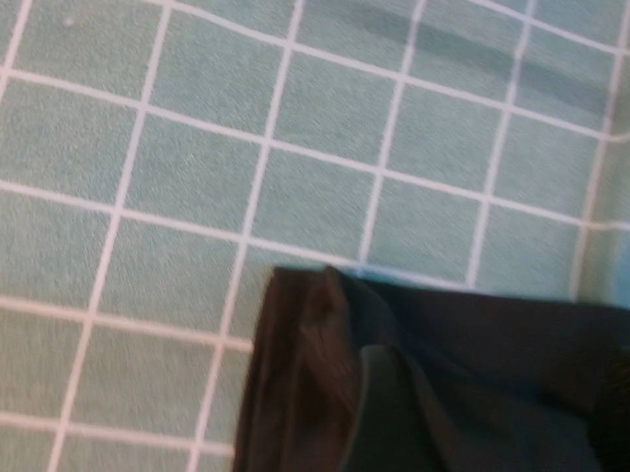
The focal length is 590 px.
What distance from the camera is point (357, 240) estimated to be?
9.07 inches

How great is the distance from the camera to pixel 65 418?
0.654 ft

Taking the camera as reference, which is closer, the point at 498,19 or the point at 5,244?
the point at 5,244

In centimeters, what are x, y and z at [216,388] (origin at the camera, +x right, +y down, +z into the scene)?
(-3.6, 5.6, 21.3)

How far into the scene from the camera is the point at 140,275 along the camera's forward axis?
208 mm

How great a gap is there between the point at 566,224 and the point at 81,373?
0.200 metres

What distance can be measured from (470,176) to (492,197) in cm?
1.3

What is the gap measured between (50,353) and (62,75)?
0.097 metres

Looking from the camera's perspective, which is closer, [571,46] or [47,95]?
[47,95]

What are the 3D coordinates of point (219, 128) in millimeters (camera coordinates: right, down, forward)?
(-35, -40, 219)

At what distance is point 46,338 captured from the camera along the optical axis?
199 millimetres

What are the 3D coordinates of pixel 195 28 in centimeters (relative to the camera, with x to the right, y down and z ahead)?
(-4.4, -7.7, 21.8)

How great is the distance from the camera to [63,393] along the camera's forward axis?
0.655ft

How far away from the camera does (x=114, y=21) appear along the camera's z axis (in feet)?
0.692

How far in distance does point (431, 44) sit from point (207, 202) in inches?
4.38

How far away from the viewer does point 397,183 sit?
0.775ft

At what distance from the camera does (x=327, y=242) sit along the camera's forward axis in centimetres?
22.7

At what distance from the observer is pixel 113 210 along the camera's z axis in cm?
20.7

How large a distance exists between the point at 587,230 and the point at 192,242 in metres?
0.164

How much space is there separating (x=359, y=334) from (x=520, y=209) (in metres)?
0.087
